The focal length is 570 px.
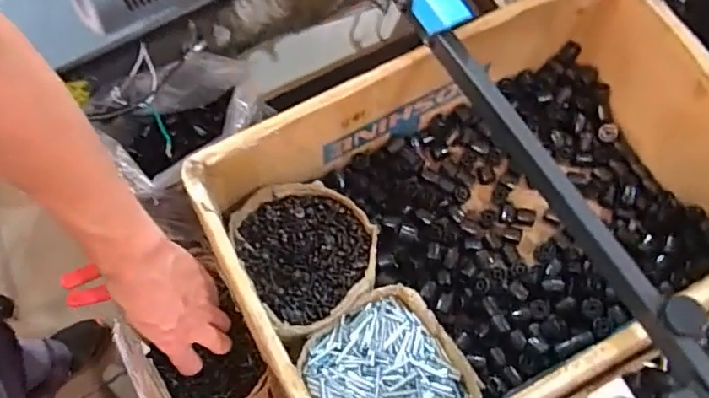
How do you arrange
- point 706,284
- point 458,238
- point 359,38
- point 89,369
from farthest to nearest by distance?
point 89,369 → point 359,38 → point 458,238 → point 706,284

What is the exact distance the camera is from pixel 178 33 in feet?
2.065

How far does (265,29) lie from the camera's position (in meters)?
0.662

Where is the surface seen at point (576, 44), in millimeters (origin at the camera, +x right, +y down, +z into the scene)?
(273, -188, 743)

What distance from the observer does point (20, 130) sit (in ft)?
1.203

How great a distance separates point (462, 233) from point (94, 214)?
423 millimetres

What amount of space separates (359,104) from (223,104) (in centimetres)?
16.8

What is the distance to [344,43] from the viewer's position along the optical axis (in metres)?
1.039

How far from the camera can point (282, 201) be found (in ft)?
2.125

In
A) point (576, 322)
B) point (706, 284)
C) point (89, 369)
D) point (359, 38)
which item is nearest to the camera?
point (706, 284)

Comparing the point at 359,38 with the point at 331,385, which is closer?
the point at 331,385

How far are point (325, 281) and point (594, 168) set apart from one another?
1.216 feet

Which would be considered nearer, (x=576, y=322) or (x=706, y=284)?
(x=706, y=284)

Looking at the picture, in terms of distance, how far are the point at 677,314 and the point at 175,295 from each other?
16.74 inches

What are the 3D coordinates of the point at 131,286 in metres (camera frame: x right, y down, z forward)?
(-0.206, 0.081, 0.515)

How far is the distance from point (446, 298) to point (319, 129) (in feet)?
0.768

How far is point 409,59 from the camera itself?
1.961 ft

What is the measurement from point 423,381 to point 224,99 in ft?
1.257

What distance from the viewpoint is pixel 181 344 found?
1.794 feet

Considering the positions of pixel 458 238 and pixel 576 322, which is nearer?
pixel 576 322

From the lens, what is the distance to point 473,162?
736 mm

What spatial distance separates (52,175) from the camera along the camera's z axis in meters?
0.399

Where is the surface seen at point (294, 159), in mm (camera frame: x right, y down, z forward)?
(-65, -40, 623)
